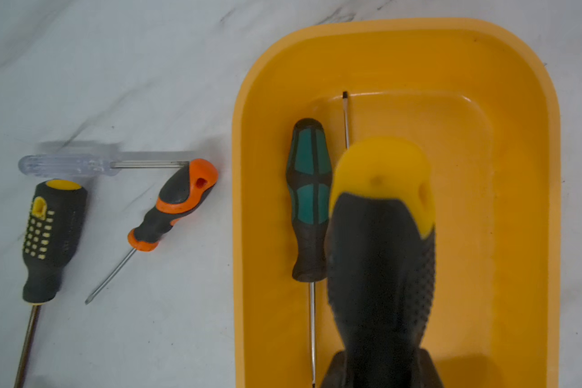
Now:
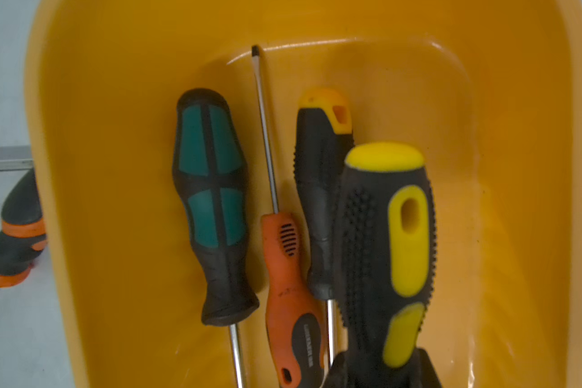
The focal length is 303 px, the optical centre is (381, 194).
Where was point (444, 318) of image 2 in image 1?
[465, 290]
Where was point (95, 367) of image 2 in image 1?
[244, 288]
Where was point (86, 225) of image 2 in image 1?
[248, 197]
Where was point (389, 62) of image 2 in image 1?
[433, 107]
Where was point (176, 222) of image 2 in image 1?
[283, 206]
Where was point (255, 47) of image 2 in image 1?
[345, 92]
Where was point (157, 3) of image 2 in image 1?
[302, 67]
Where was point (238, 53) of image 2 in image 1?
[333, 95]
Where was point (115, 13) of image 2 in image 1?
[281, 73]
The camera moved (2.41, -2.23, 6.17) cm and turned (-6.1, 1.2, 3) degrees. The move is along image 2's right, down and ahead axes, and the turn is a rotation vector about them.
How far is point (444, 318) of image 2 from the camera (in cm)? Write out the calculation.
In image 1: (465, 290)
Lens distortion: small, but non-square pixels can throw off triangulation
Depth ~ 15.4 cm
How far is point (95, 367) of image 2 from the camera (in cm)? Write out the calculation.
In image 1: (244, 288)
Lens distortion: small, but non-square pixels can throw off triangulation
Depth ~ 10.6 cm
